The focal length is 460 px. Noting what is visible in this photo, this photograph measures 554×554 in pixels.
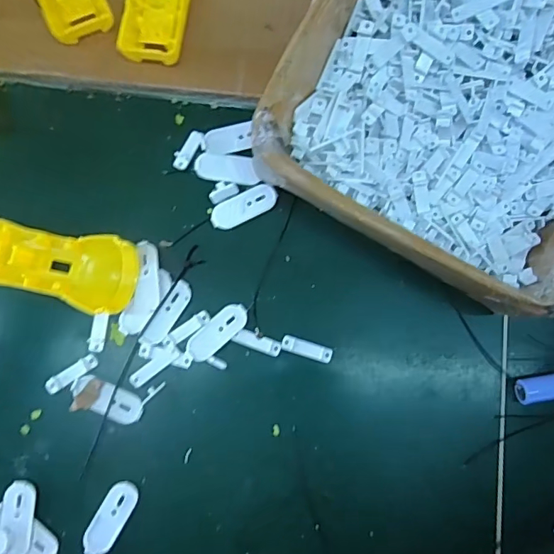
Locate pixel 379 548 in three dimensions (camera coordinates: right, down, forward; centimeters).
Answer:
(7.3, 19.4, 31.3)

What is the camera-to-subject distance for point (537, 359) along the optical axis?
329 millimetres

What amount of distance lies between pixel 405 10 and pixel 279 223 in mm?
163

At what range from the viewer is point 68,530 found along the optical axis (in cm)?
32.0

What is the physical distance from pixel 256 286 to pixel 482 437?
0.658 feet

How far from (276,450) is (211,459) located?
0.046 m

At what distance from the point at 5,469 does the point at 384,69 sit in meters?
0.374

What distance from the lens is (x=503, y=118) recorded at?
0.317 metres

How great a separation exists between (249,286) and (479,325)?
0.174m

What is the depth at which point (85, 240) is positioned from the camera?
1.077 ft

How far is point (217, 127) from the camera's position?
35.7 centimetres

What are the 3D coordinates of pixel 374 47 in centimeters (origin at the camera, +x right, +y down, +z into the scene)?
(6.5, -15.0, 31.0)

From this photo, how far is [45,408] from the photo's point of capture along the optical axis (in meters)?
0.332

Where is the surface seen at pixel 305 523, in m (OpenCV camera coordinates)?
(0.020, 0.175, 0.317)

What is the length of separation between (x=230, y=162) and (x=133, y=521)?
264mm

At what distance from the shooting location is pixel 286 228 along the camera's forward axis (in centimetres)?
34.9

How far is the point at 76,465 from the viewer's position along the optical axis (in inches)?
12.83

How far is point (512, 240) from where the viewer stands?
0.312m
